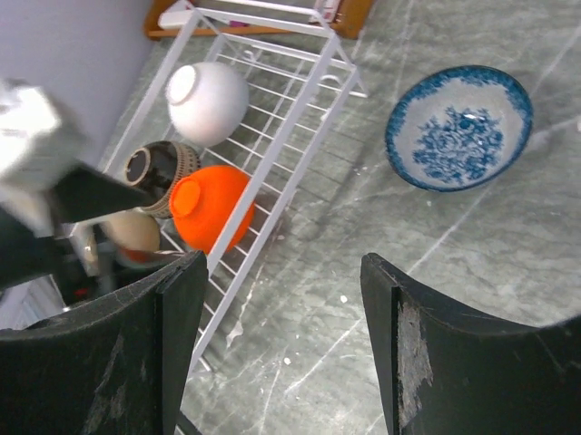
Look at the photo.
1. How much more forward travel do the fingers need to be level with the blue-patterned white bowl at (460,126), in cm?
It's 20.6 centimeters.
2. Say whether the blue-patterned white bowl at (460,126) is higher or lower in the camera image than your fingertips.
In the camera image, the blue-patterned white bowl at (460,126) appears higher than the fingertips.
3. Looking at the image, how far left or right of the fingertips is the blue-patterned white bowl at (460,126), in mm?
Estimate: 162 millimeters to the right.
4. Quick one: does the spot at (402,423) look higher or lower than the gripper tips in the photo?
The spot at (402,423) is lower in the photo.
